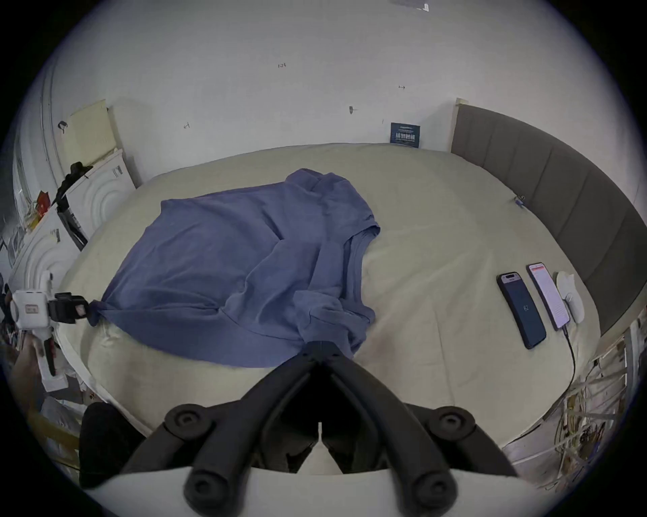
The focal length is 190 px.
shallower of the point at (376, 261) and the point at (373, 390) ... The point at (373, 390).
range the point at (373, 390) to the point at (376, 261) ... 10.0 in.
direct distance the point at (426, 202)–the point at (233, 245) ... 17.4 in.
range to the point at (233, 245) ... 12.5 in.
distance from camera to the point at (426, 202) ... 16.4 in.
